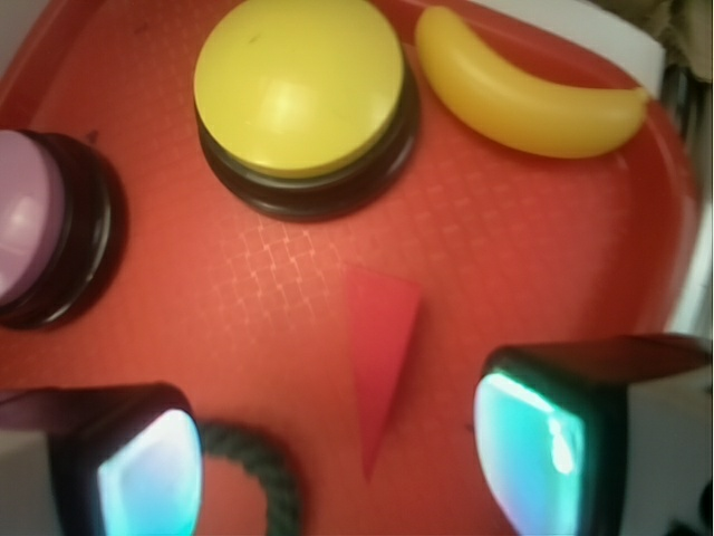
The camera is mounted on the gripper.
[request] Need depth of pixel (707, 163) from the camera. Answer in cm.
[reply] 13.1
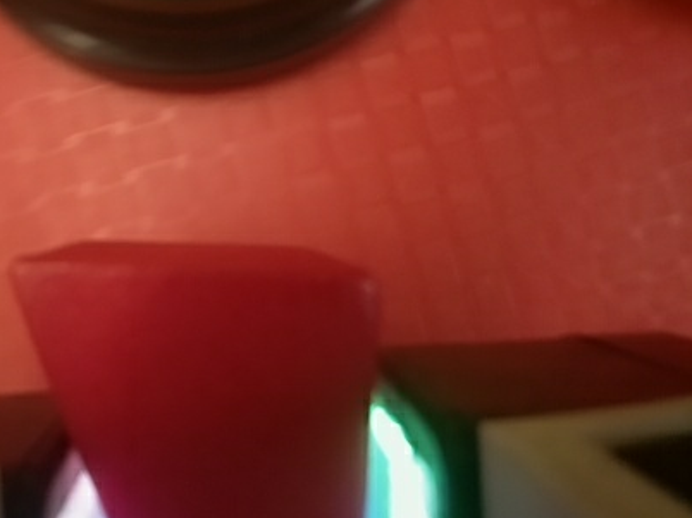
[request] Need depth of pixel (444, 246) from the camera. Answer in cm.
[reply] 10.2
